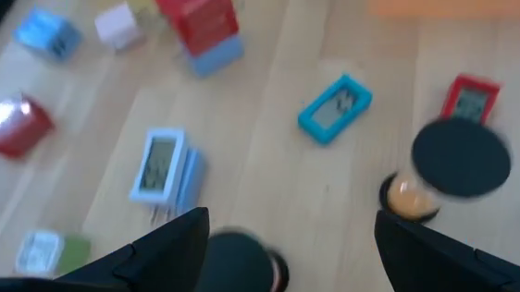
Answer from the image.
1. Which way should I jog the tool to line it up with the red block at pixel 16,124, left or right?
Left
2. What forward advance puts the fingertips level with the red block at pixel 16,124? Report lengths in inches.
Approximately 7.9 in
